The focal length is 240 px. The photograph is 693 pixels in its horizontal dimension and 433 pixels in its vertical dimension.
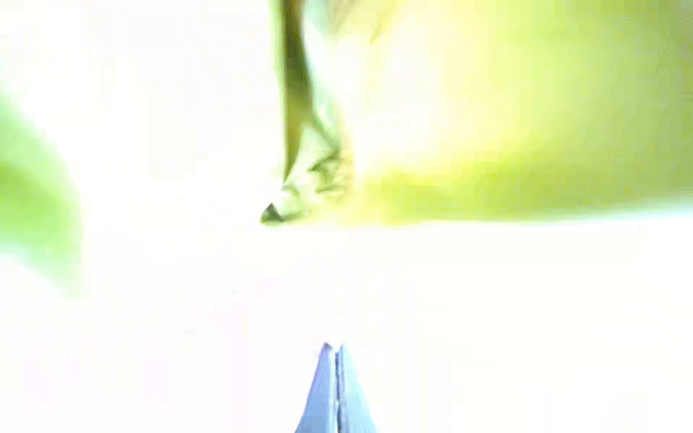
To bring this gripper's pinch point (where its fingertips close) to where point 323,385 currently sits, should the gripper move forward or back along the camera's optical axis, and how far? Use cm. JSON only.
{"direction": "back", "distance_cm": 2.5}

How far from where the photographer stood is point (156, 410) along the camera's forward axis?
0.567 ft

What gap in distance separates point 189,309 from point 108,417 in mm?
82

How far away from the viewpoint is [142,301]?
0.17 m

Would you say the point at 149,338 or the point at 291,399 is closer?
the point at 149,338

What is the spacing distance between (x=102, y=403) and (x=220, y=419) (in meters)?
0.08

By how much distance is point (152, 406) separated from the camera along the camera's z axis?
0.565ft

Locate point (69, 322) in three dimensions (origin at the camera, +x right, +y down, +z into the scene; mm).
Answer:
(-181, 69, 162)

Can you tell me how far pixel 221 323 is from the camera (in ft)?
0.60

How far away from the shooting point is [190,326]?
178 mm

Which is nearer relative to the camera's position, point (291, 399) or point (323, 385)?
point (323, 385)

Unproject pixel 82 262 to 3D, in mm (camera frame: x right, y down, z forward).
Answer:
(-172, 32, 162)

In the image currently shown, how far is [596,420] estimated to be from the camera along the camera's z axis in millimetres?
271

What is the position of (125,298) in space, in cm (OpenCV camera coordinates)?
(-14.9, 5.6, 16.8)

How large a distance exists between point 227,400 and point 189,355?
0.143 feet

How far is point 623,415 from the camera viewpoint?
0.919 feet

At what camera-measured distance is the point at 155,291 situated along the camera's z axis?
17.2 centimetres

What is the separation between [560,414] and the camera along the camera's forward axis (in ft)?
0.85

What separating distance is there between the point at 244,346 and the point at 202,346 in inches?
1.17

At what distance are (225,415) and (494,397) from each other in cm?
24.8

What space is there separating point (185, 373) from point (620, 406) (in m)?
0.46

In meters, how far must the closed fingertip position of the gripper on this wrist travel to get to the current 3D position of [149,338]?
0.16

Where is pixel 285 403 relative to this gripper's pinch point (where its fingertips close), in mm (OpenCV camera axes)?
(-42, 92, 99)
